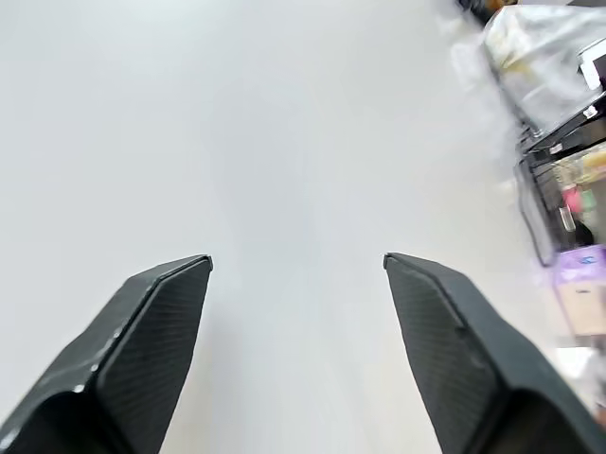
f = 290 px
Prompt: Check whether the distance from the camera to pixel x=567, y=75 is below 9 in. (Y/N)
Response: N

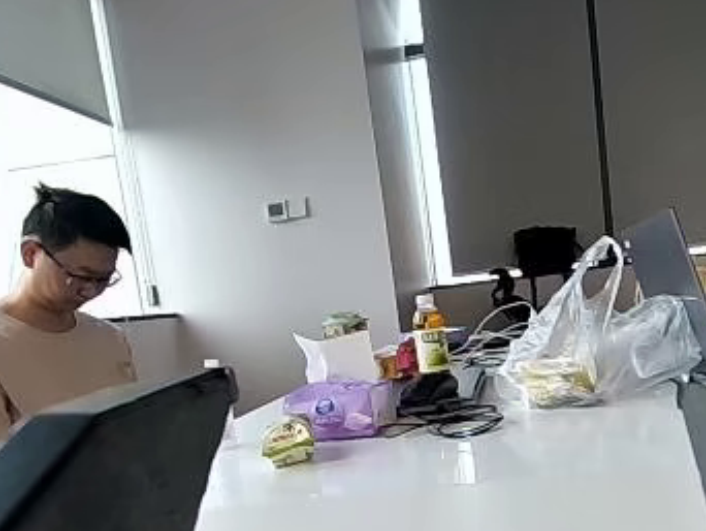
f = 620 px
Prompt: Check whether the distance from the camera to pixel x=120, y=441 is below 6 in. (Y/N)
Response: Y

